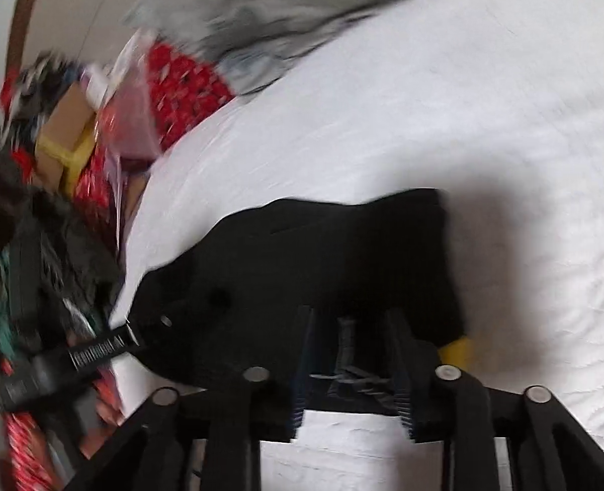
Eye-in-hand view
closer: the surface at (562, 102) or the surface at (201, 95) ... surface at (562, 102)
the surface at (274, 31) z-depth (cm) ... 35.3
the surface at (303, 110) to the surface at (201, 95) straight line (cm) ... 39.4
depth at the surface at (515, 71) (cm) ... 14.7
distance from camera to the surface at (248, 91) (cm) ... 43.2
